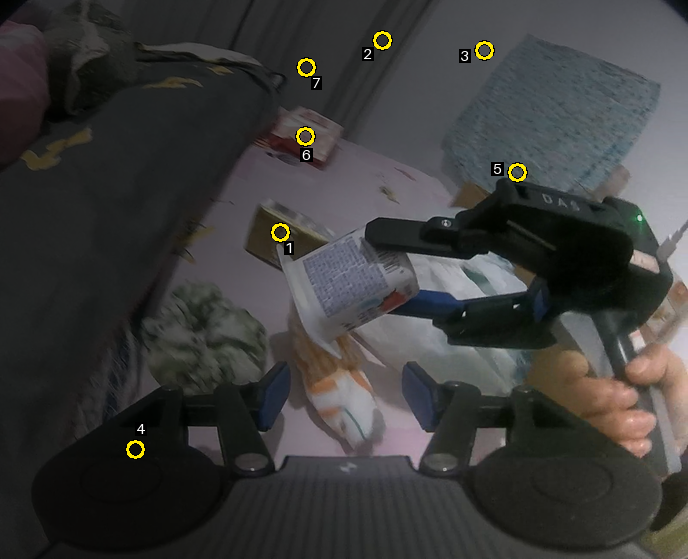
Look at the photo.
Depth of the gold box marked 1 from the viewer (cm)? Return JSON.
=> {"value_cm": 27.6}
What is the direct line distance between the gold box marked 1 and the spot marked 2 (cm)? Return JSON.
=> {"value_cm": 222.5}
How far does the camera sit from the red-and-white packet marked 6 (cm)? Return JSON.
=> {"value_cm": 49.0}
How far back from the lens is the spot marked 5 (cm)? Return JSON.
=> {"value_cm": 132.5}
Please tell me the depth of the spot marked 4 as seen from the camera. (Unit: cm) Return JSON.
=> {"value_cm": 5.6}
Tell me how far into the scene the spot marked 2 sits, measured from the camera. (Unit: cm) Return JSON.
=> {"value_cm": 168.4}
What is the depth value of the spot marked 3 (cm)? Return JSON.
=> {"value_cm": 151.0}
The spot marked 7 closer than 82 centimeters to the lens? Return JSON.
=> {"value": false}
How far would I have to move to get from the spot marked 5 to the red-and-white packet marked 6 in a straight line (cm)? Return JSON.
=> {"value_cm": 127.3}
